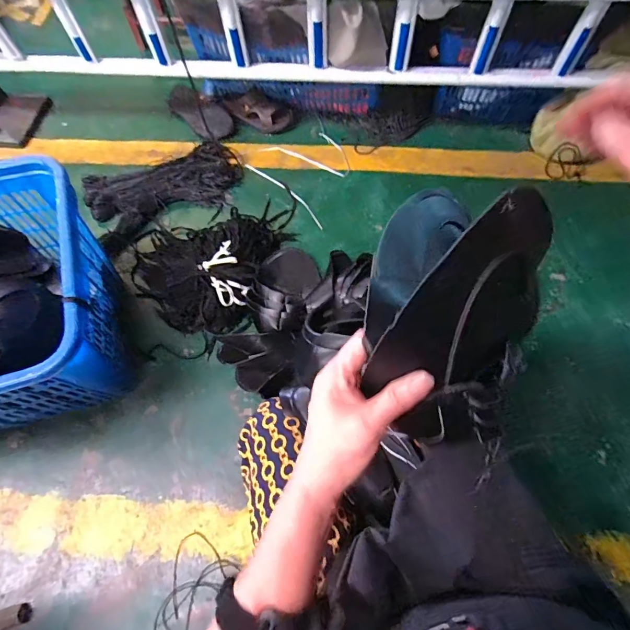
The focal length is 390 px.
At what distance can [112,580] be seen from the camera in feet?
2.686

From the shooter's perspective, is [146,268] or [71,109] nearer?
[146,268]

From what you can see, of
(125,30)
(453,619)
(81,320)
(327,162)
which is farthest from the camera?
(125,30)

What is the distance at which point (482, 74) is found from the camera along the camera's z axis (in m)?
1.138

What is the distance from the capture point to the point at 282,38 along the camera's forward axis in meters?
1.087

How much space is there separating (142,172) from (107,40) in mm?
903

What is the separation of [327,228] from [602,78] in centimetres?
87.3

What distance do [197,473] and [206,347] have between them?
0.311m

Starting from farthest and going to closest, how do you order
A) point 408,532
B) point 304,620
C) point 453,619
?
point 408,532, point 453,619, point 304,620

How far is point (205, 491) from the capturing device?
2.959 ft

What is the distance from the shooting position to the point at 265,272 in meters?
1.038

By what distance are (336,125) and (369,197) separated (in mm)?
316

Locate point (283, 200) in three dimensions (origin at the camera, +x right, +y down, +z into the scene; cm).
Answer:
(-9.9, -35.8, 122.5)

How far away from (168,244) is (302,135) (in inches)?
23.48

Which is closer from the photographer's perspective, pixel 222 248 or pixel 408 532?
pixel 408 532

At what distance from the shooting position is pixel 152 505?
0.879 meters

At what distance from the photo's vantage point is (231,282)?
99.5 centimetres

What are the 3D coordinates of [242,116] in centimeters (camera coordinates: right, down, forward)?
(-24.4, -66.4, 131.4)

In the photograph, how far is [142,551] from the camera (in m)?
0.837

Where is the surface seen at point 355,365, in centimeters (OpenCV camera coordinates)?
(3.0, 3.8, 29.4)

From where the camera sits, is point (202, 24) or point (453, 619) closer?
point (453, 619)

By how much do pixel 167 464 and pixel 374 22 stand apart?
124.3 centimetres

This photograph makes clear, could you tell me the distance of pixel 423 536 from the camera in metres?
0.419
